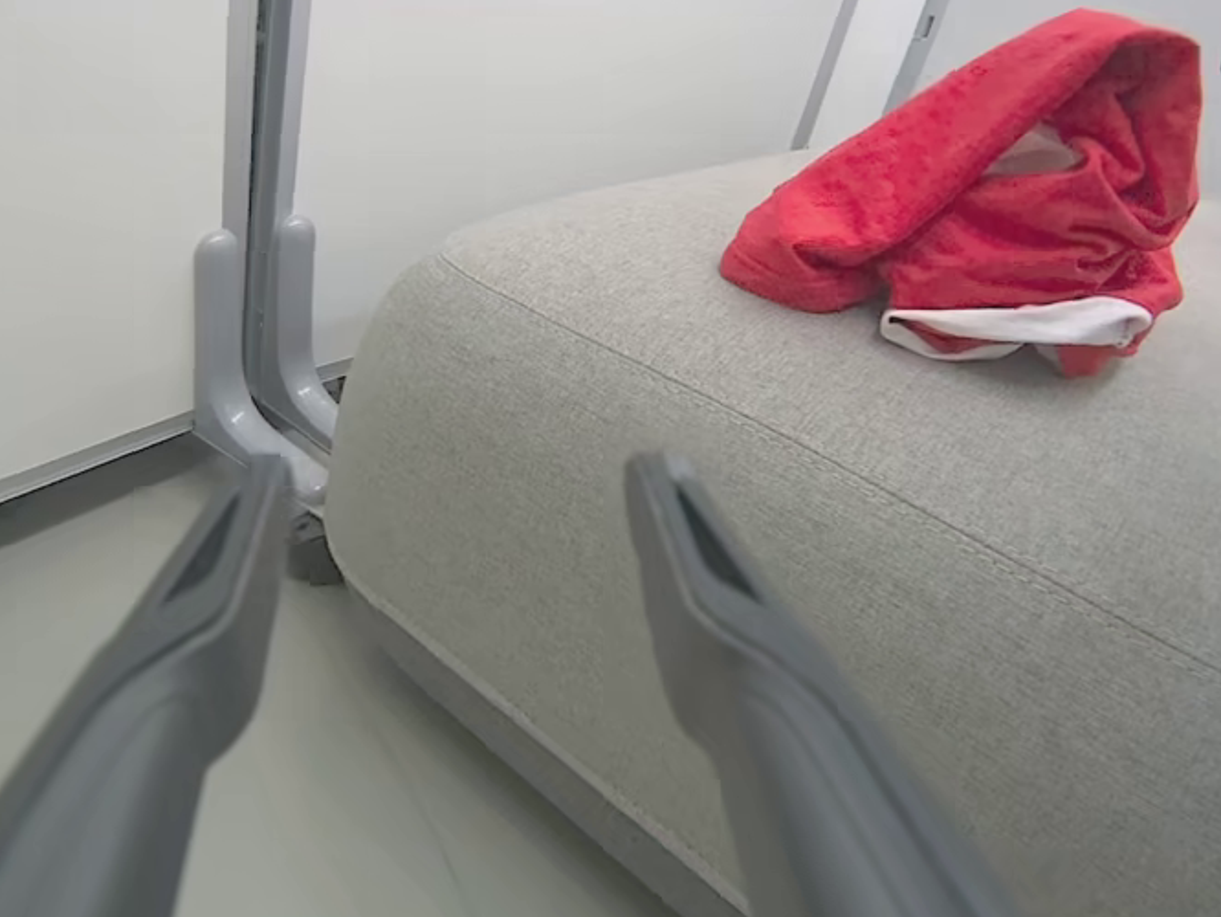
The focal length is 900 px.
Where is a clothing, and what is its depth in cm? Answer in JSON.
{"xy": [998, 184], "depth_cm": 39.3}
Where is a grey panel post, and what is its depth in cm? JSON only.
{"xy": [266, 149], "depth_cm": 71.8}
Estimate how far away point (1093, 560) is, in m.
0.33
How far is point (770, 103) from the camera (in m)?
1.37
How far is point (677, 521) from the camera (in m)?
0.09
